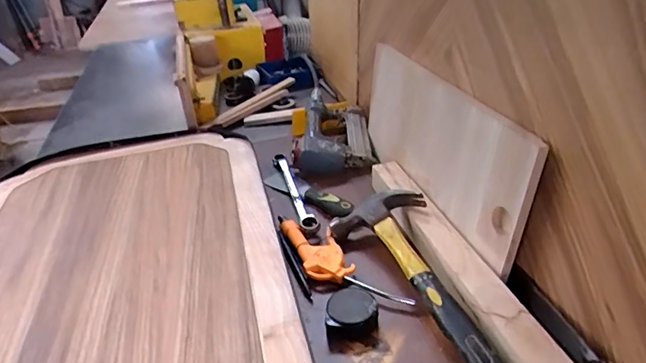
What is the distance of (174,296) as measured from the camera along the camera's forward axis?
535mm

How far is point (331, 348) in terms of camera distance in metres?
0.500

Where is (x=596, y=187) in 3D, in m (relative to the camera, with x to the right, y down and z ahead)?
(0.244, 0.005, 0.410)

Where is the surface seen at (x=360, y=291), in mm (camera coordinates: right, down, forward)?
(44, 130, 544)

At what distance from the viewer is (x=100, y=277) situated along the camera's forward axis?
56.6cm

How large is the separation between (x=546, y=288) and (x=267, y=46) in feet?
3.085

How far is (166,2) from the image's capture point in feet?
6.715

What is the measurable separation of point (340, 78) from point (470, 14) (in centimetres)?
58.9

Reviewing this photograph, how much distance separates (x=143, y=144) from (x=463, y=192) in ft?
1.922

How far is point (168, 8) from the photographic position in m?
2.023

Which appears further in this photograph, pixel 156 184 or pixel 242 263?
pixel 156 184

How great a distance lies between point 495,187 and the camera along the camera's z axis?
51.3 centimetres

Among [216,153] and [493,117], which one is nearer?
[493,117]

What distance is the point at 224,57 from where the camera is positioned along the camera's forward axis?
3.954ft

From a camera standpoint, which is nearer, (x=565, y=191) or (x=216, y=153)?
(x=565, y=191)

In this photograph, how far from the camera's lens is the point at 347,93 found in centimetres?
103.3

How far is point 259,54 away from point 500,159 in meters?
0.838

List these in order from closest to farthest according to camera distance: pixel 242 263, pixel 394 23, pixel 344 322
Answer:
1. pixel 344 322
2. pixel 242 263
3. pixel 394 23

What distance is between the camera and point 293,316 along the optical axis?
489mm

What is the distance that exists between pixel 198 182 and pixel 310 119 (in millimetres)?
250

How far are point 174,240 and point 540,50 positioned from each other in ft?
1.597

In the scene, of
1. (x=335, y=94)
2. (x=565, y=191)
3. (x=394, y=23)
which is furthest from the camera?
(x=335, y=94)

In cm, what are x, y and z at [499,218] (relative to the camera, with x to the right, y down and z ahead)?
(19.9, 4.1, 52.0)
